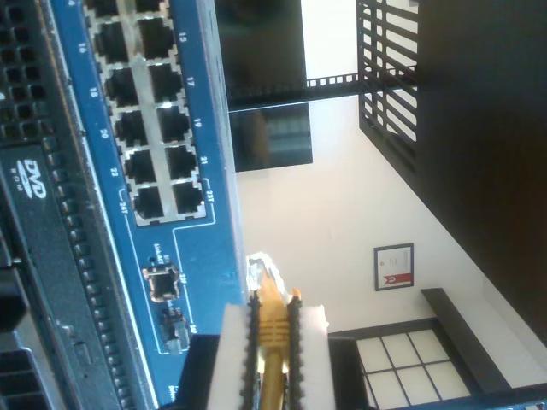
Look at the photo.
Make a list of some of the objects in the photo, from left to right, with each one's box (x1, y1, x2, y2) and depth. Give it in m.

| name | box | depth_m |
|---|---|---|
| blue network switch | [51, 0, 246, 405] | 0.172 |
| window | [338, 319, 478, 410] | 3.759 |
| framed certificate | [374, 243, 414, 291] | 4.079 |

